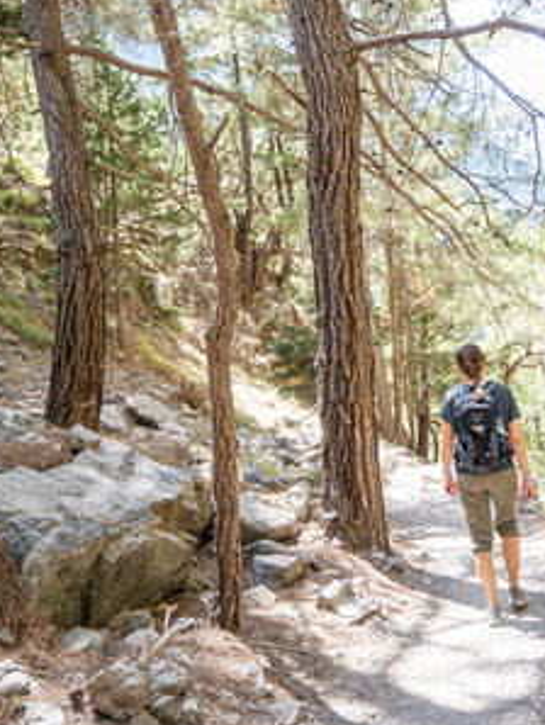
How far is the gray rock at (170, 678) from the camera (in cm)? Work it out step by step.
Opposite edges: (151, 681), (190, 681)
Actual size ≈ 18.1 cm
Apparent size = 190 - 151 = 39 px
Focal length ≈ 720 px
Depth = focal length × actual size / apparent size = 720 × 18.1 / 39 = 334.2 cm
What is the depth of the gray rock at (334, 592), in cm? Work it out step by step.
Opposite edges: (317, 607), (350, 583)
Actual size ≈ 28.8 cm
Apparent size = √((350 - 317)² + (607 - 583)²) = 41 px
Depth = focal length × actual size / apparent size = 720 × 28.8 / 41 = 505.8 cm
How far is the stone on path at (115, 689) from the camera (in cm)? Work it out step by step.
Opposite edges: (88, 687), (150, 687)
Actual size ≈ 26.8 cm
Apparent size = 150 - 88 = 62 px
Depth = focal length × actual size / apparent size = 720 × 26.8 / 62 = 311.2 cm
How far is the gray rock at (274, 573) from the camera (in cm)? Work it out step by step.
Opposite edges: (251, 569), (303, 569)
Actual size ≈ 37.4 cm
Apparent size = 303 - 251 = 52 px
Depth = focal length × actual size / apparent size = 720 × 37.4 / 52 = 517.8 cm
